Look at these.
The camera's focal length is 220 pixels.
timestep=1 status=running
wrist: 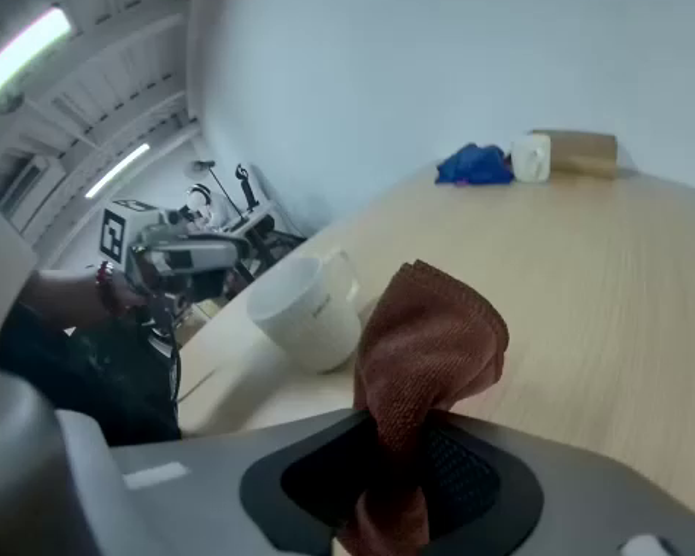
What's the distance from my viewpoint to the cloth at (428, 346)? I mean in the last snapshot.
approx. 9.1 centimeters
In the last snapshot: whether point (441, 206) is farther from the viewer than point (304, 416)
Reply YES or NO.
YES
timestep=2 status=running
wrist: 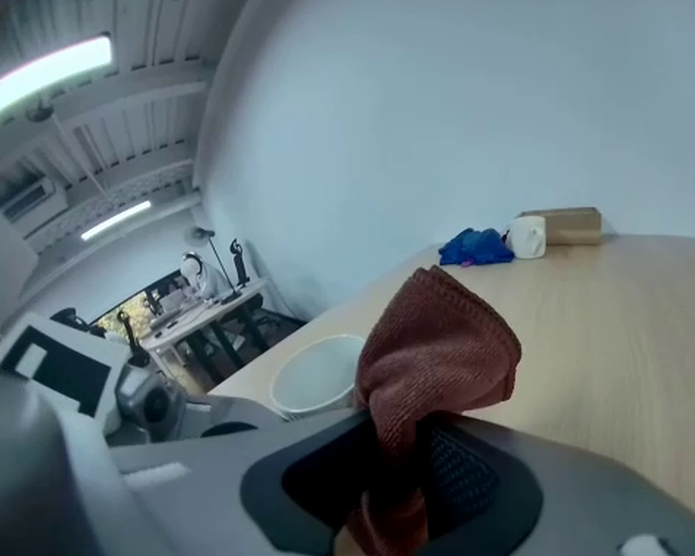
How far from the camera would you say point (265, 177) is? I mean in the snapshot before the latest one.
approx. 232.6 centimeters
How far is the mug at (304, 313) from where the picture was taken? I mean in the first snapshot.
approx. 19.2 centimeters
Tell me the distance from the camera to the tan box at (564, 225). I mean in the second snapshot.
approx. 38.4 centimeters
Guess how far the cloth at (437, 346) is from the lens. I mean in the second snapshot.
approx. 9.0 centimeters
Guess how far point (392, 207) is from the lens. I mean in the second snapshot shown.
approx. 94.4 centimeters
